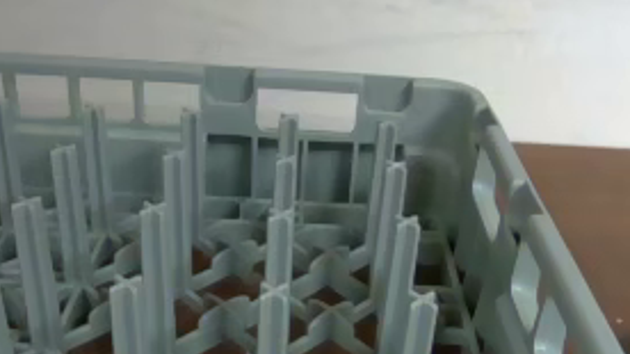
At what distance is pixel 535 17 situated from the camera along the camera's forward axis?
58.9cm

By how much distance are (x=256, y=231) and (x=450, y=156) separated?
127 mm

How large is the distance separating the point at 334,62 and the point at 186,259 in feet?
0.874

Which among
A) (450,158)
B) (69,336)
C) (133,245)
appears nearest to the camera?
(69,336)

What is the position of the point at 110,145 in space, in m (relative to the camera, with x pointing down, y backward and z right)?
(-0.019, -0.464, -0.127)

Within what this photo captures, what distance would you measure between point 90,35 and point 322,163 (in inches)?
9.55

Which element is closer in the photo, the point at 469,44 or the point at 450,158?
the point at 450,158

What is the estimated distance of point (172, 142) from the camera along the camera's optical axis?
0.463 meters

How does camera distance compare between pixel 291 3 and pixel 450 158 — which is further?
pixel 291 3

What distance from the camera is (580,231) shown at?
1.656ft

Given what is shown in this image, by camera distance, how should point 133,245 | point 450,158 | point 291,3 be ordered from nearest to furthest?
point 133,245, point 450,158, point 291,3

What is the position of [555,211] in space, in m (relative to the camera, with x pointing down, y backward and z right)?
(0.025, -0.530, 0.172)

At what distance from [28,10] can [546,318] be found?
18.56 inches

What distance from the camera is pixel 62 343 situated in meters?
0.344

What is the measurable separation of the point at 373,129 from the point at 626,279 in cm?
18.3

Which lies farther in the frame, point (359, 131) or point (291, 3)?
point (291, 3)

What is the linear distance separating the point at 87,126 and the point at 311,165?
0.137 m

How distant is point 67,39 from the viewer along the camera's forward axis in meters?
0.593

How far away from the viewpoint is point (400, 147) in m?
0.465

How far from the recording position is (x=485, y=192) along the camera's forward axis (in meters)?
0.382

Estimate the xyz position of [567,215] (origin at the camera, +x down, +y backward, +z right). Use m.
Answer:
(0.028, -0.524, 0.178)

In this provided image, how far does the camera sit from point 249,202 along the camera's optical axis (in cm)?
47.1

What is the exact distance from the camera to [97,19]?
0.587 meters
